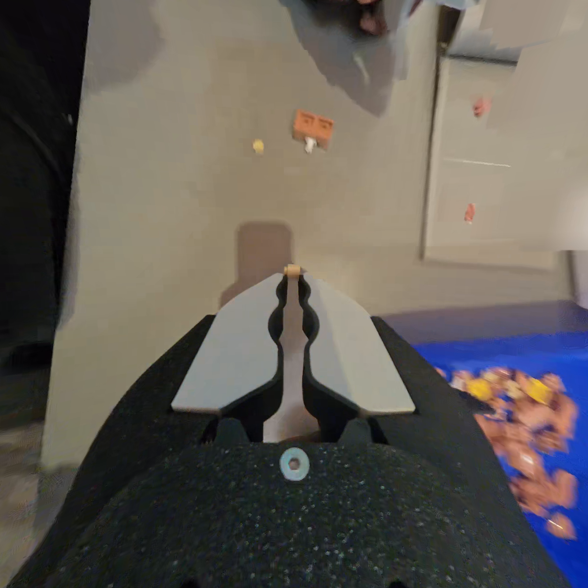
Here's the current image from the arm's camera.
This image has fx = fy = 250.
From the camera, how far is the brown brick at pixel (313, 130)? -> About 21 centimetres
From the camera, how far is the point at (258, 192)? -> About 23 centimetres
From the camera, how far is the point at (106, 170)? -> About 22 centimetres
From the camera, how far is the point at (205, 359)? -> About 8 centimetres
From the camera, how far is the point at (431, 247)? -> About 23 centimetres
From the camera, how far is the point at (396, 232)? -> About 23 centimetres
